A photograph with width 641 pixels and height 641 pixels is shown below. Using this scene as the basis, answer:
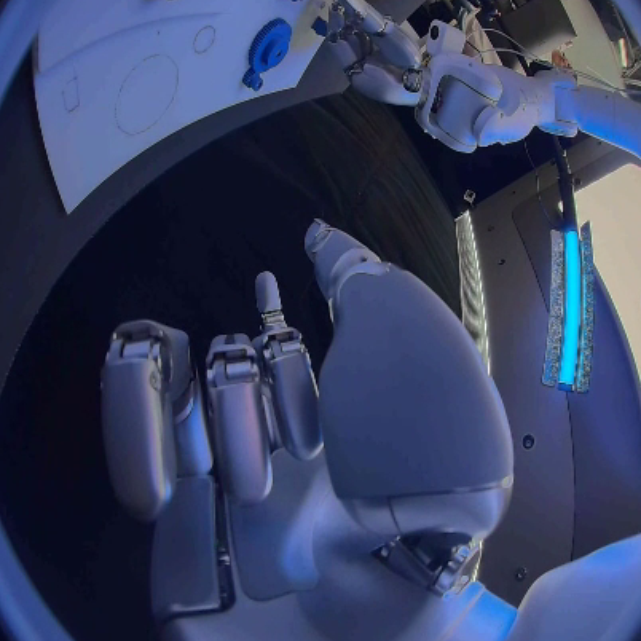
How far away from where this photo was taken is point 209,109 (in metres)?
0.195

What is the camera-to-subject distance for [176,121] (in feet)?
0.537

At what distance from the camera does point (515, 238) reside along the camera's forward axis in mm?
1564

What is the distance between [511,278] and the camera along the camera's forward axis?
146.1 centimetres

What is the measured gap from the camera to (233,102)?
22.3 cm

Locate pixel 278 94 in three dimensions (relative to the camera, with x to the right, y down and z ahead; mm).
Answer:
(-89, -357, 331)

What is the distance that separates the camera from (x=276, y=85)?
26.9 centimetres

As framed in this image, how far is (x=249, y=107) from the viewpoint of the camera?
0.290 m

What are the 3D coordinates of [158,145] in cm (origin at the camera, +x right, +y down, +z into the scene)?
(-19.4, -16.3, 18.0)

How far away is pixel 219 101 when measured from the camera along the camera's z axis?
0.197 meters

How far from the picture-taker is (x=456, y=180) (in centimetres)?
232.7

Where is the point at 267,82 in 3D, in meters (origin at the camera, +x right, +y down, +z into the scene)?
(-0.086, -0.289, 0.244)
